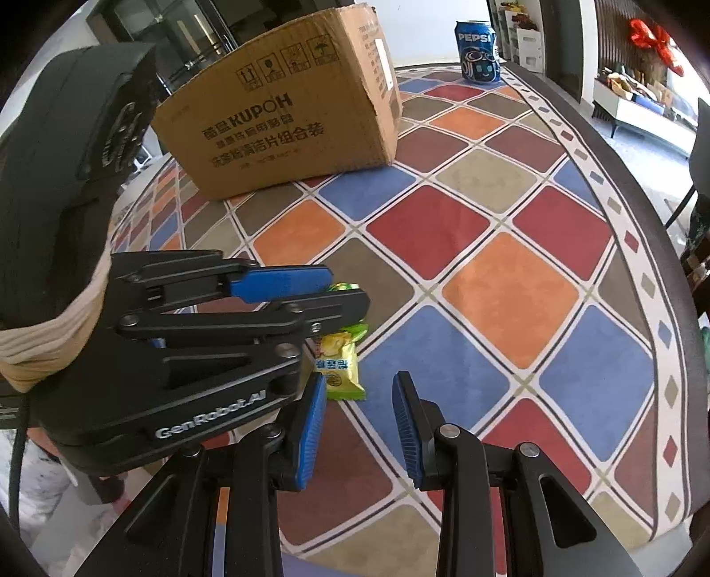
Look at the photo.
**Question:** Give me the depth of the packet seen at 337,359.
[1] 4 inches
[2] 12 inches
[3] 8 inches
[4] 5 inches
**Answer:** [4] 5 inches

**Question:** How far away from the viewer does the spot at pixel 444,236 sit?
[1] 31 inches
[2] 7 inches
[3] 11 inches
[4] 19 inches
**Answer:** [2] 7 inches

**Question:** How far from the camera would you say the spot at pixel 313,277 is?
[1] 9 inches
[2] 6 inches
**Answer:** [2] 6 inches

**Question:** Estimate how far the spot at pixel 444,236 lies from the packet seen at 337,359 in the physical scene.
[1] 2 inches
[2] 1 inch
[3] 4 inches
**Answer:** [3] 4 inches

**Question:** Report the depth value at the spot at pixel 466,355.
[1] 2 inches
[2] 5 inches
**Answer:** [2] 5 inches

**Question:** Estimate the camera's range to the spot at pixel 593,320.
[1] 3 inches
[2] 2 inches
[3] 5 inches
**Answer:** [3] 5 inches

**Question:** Between the spot at pixel 287,393 and the spot at pixel 340,354, which is at greater depth?
[1] the spot at pixel 287,393
[2] the spot at pixel 340,354
**Answer:** [2] the spot at pixel 340,354

**Question:** Find the distance between the spot at pixel 580,345 and the camera.
[1] 4 inches
[2] 9 inches
**Answer:** [1] 4 inches

